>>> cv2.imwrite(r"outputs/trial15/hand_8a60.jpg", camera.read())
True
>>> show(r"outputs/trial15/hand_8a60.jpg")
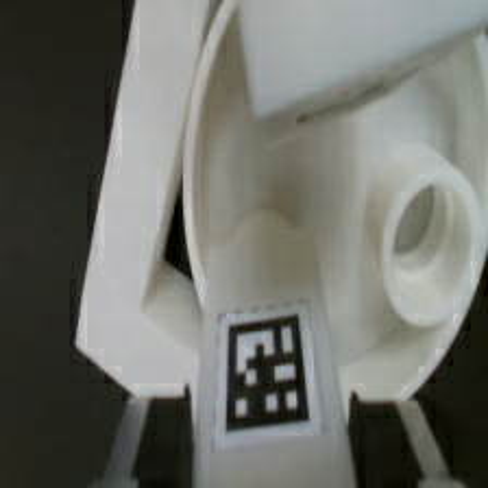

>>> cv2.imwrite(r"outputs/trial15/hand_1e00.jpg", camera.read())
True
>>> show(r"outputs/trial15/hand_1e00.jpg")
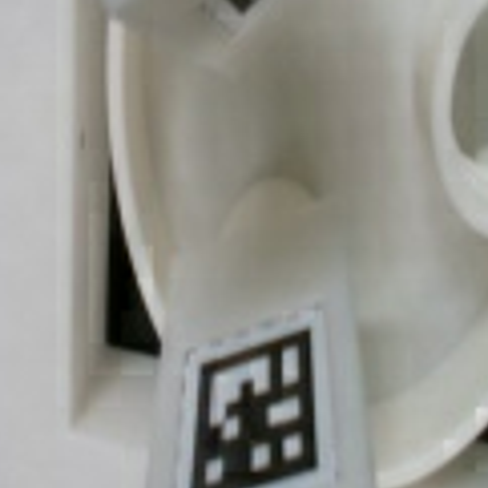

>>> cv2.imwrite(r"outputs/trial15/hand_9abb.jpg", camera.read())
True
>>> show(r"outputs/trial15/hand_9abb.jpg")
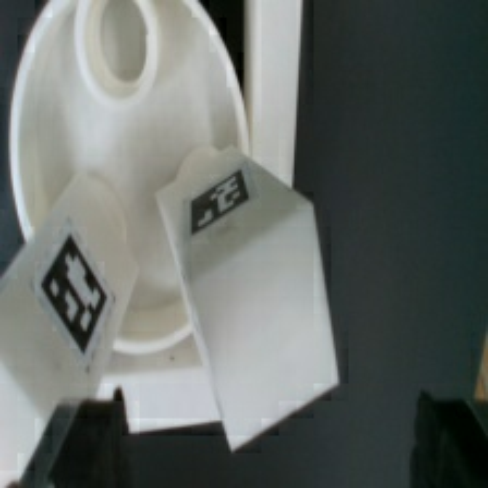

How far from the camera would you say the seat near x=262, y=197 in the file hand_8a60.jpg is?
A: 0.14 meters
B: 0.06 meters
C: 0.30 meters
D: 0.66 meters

A

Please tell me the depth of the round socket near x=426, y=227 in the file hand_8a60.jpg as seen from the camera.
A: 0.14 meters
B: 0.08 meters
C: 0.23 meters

A

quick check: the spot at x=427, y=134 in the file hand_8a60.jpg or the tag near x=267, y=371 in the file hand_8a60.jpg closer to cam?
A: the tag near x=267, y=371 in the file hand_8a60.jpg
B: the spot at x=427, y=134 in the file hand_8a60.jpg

A

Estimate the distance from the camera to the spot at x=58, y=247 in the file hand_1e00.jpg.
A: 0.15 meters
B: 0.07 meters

A

